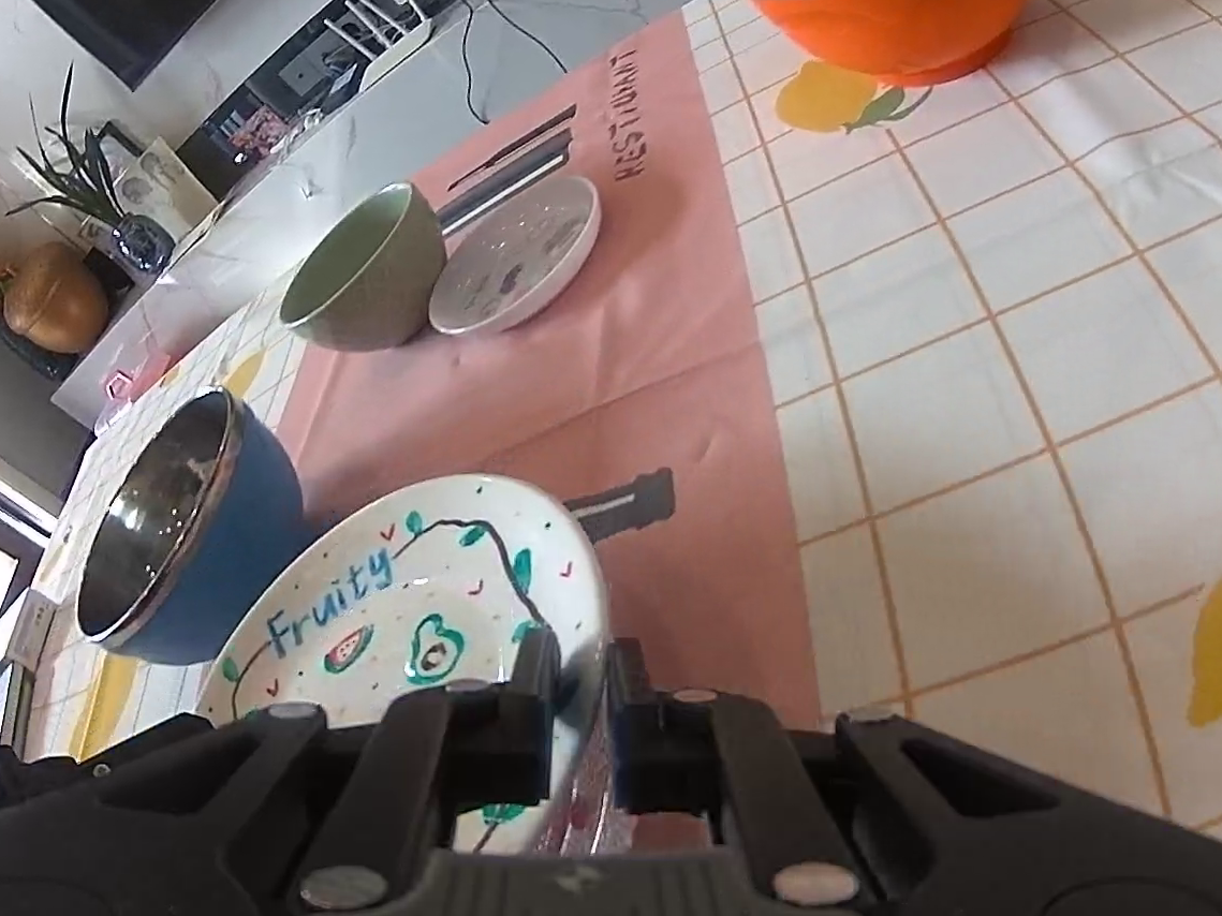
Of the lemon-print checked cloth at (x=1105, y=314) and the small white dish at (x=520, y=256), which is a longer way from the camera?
small white dish
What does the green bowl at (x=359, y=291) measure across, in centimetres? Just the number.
8.3
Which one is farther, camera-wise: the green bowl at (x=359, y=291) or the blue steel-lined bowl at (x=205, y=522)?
green bowl
